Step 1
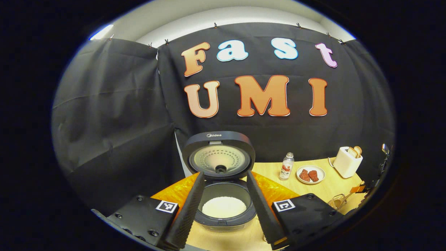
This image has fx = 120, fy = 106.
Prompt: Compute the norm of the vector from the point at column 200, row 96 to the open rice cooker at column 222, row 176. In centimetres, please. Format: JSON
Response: {"value_cm": 75.4}

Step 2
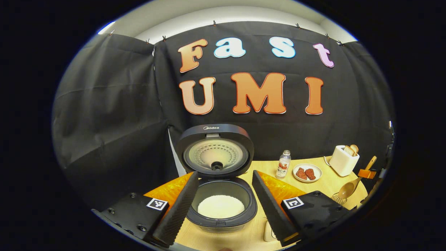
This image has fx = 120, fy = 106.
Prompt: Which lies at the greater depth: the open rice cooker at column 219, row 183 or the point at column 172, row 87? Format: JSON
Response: {"value": "point at column 172, row 87"}

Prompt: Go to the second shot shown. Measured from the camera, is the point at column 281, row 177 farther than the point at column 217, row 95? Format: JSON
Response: {"value": false}

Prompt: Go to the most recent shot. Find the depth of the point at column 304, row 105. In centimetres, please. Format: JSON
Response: {"value_cm": 62.6}

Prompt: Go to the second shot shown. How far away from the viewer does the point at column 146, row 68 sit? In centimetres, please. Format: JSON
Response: {"value_cm": 81.0}

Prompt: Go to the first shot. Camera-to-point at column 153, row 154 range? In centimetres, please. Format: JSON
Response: {"value_cm": 82.5}

